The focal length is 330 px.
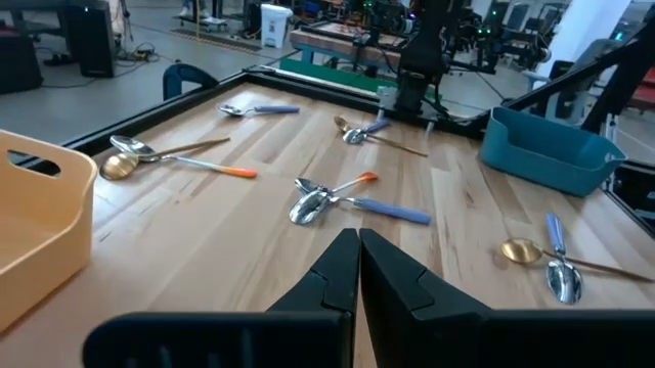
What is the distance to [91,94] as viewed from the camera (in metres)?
2.72

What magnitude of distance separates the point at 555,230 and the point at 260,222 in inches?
14.20

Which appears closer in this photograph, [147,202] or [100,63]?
[147,202]

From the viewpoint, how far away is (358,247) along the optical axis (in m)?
0.09

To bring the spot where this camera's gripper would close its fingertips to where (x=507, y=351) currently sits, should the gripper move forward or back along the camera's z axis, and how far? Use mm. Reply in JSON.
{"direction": "back", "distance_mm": 74}

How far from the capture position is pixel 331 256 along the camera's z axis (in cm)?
8.1

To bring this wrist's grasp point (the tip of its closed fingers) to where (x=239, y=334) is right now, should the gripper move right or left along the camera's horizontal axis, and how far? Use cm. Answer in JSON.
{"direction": "left", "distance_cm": 1.9}

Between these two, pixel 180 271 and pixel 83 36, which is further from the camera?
pixel 83 36

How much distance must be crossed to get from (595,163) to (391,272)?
26.46 inches

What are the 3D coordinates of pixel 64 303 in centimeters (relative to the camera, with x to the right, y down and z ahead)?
(-18.1, 8.0, 22.4)

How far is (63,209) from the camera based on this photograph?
10.65 inches

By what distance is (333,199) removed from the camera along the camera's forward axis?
394 mm

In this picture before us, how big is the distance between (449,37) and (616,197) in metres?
0.40

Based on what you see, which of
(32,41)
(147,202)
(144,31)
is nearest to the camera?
(147,202)

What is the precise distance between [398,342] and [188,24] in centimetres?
604.3

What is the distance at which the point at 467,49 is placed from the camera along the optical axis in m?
1.90

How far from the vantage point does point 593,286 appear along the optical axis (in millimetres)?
348

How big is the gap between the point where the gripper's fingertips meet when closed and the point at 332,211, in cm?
27.1

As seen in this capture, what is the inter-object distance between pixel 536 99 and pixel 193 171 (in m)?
0.64

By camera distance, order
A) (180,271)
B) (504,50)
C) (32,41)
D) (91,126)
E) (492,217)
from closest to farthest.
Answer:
1. (180,271)
2. (492,217)
3. (504,50)
4. (91,126)
5. (32,41)

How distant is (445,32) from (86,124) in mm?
2545

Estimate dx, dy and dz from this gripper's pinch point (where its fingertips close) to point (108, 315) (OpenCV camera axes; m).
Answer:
(-0.160, 0.068, 0.114)

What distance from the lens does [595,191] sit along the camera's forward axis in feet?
1.87

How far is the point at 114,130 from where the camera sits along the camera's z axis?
414 millimetres

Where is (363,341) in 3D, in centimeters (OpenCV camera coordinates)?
(2.5, 11.5, 24.4)

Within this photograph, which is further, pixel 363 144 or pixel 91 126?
pixel 91 126

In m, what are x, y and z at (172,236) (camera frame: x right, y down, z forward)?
(-0.142, 0.045, 0.298)
